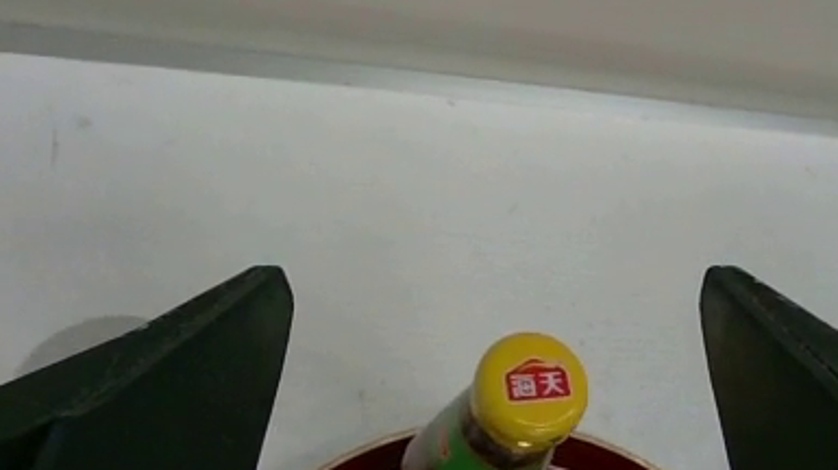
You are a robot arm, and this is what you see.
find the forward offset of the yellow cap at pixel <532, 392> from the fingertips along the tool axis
Approx. 2.7 centimetres.

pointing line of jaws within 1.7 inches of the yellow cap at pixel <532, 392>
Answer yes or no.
No.

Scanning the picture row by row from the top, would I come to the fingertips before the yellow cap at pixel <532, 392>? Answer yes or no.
Yes.

